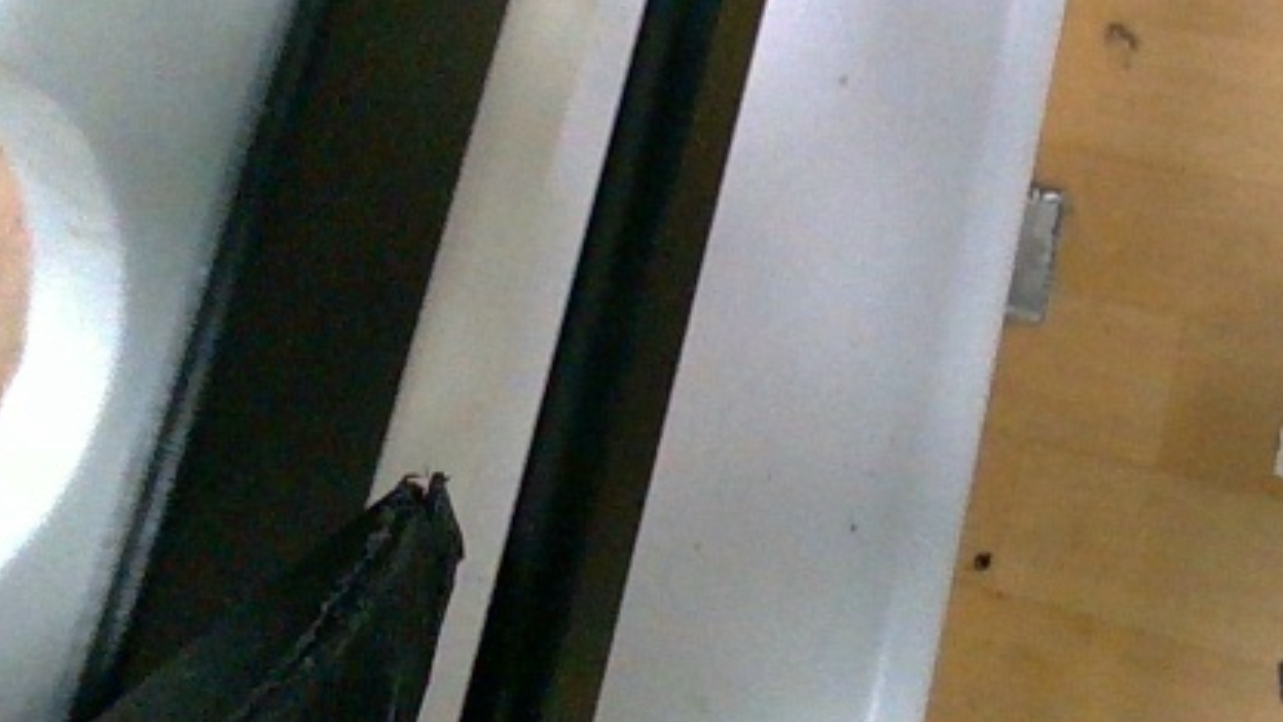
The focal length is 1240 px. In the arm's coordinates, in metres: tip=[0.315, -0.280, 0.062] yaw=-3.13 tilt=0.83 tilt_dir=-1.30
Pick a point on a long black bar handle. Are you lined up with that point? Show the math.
Long black bar handle: at (636, 282)
Where the gripper would land if it went straight down: (1112, 579)
Error right in the picture ≈ -0.022 m
Error up in the picture ≈ 0.015 m
Picture right, in the arm's axes = (cos(yaw), sin(yaw)) = (cos(-3.13), sin(-3.13)) = (-1.000, -0.012)
Picture up, in the arm's axes = (-sin(yaw), cos(yaw)) = (0.012, -1.000)
Move = error right × picture right + error up × picture up = -0.022 × (-1.000, -0.012) + 0.015 × (0.012, -1.000) = (0.022, -0.015) m
New position = tip + move = (0.315, -0.280) + (0.022, -0.015) = (0.337, -0.295) m
Distance to move = √(0.022² + (-0.015)²) = 0.027 m
Lined up (within 0.02 m)? 0.027 ≥ 0.02, so no
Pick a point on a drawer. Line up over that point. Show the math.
Drawer: at (44, 66)
Where the gripper would land if it went straight down: (1112, 579)
Error right in the picture ≈ -0.047 m
Error up in the picture ≈ 0.022 m
Picture right, in the arm's axes = (cos(yaw), sin(yaw)) = (cos(-3.13), sin(-3.13)) = (-1.000, -0.012)
Picture up, in the arm's axes = (-sin(yaw), cos(yaw)) = (0.012, -1.000)
Move = error right × picture right + error up × picture up = -0.047 × (-1.000, -0.012) + 0.022 × (0.012, -1.000) = (0.047, -0.021) m
New position = tip + move = (0.315, -0.280) + (0.047, -0.021) = (0.362, -0.301) m
Distance to move = √(0.047² + (-0.021)²) = 0.051 m
Lined up already (within 0.02 m)? 0.051 ≥ 0.02, so no
